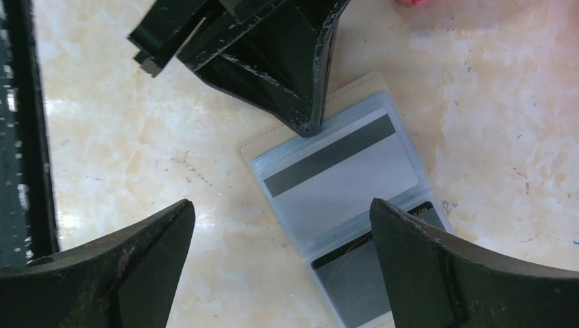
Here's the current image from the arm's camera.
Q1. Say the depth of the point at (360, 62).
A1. The distance between the lens and the point at (360, 62) is 18.7 centimeters.

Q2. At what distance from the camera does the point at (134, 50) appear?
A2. From the viewpoint of this photo, the point at (134, 50) is 18.8 centimeters away.

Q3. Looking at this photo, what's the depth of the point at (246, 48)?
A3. Along the camera's viewing axis, the point at (246, 48) is 12.9 centimeters out.

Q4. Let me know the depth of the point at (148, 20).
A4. Along the camera's viewing axis, the point at (148, 20) is 10.3 centimeters out.

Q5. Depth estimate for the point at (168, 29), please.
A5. The camera depth at the point at (168, 29) is 10.3 centimeters.

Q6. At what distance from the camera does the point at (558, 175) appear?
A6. Judging by eye, the point at (558, 175) is 19.5 centimeters from the camera.

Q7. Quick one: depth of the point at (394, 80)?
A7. The camera depth at the point at (394, 80) is 18.9 centimeters.

